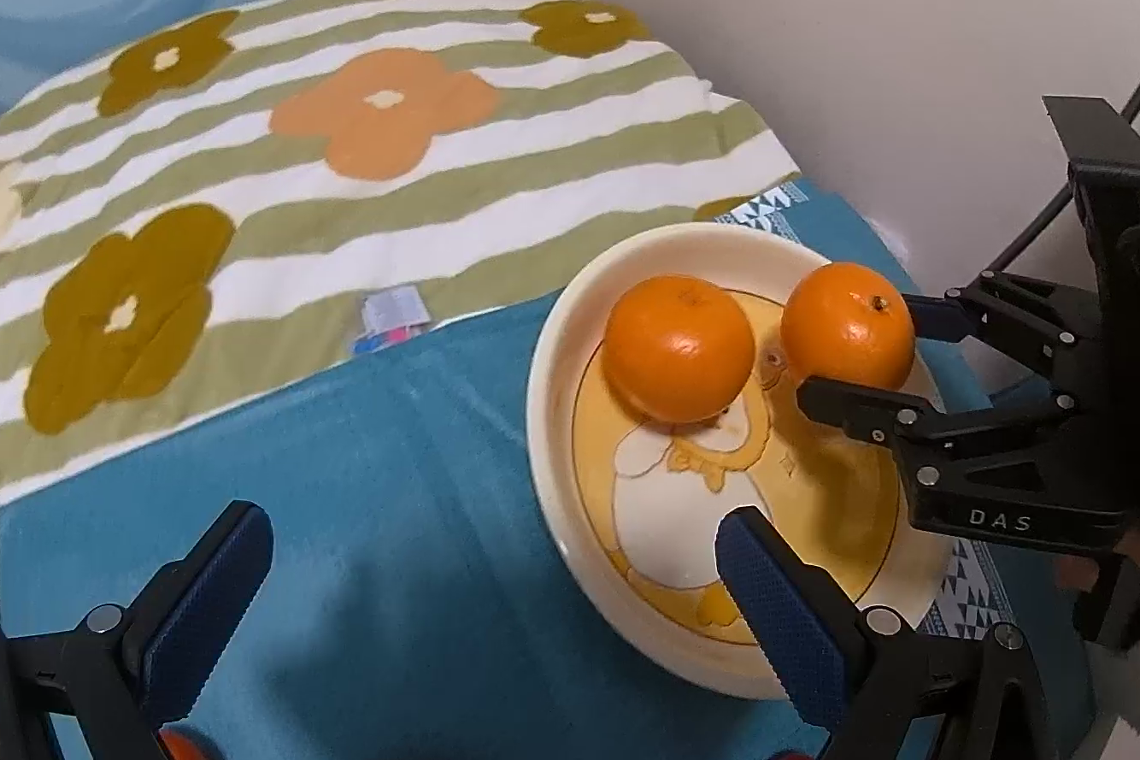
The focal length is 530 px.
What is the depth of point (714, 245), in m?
0.22
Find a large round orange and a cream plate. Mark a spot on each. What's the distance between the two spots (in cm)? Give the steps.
Large round orange: pixel (678, 337), depth ≈ 17.2 cm
Cream plate: pixel (644, 503), depth ≈ 18.4 cm
Gap across the image ≈ 6.1 cm
Depth gap = 18.4 - 17.2 = 1.2 cm
Straight-line distance = √(gap across the image² + depth gap²) = √(6.1² + 1.2²) = 6.2 cm
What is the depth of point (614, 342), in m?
0.18
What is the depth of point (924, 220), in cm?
57.3
